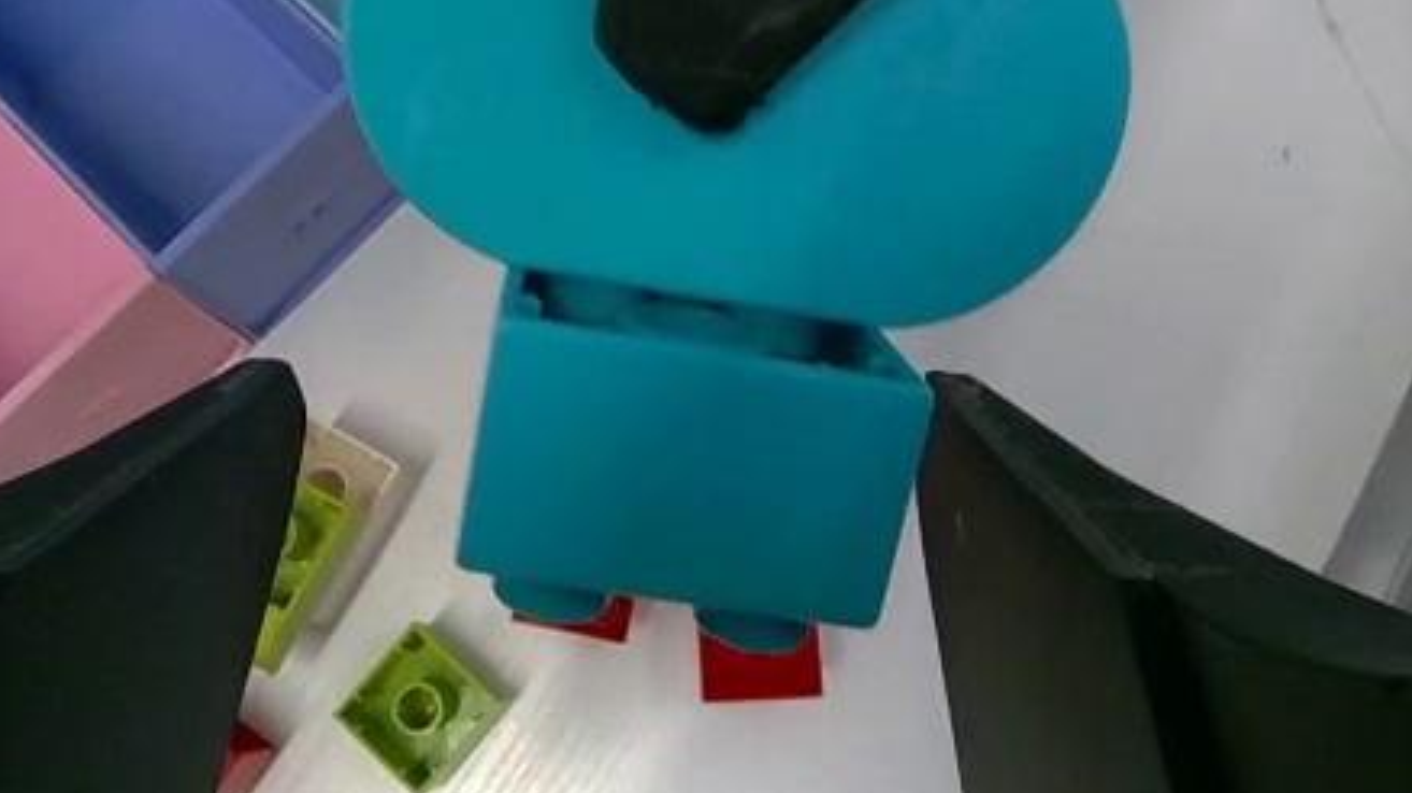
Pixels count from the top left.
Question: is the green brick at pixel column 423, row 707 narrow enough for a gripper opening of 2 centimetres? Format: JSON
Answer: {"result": false}

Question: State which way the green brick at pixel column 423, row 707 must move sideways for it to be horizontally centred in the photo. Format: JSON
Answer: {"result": "right"}

